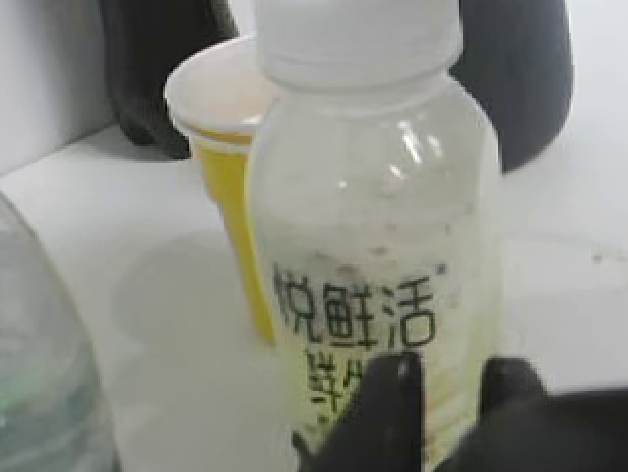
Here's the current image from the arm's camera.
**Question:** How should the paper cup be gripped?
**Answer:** Gently, so it isn't crushed.

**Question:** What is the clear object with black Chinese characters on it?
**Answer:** It is a plastic drink bottle with a white cap.

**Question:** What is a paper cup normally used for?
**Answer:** Holding drinks.

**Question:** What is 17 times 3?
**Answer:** 17 times 3 is 51.

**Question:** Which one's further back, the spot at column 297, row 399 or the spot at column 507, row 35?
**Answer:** spot at column 507, row 35

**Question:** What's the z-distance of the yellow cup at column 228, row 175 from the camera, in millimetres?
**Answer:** 293

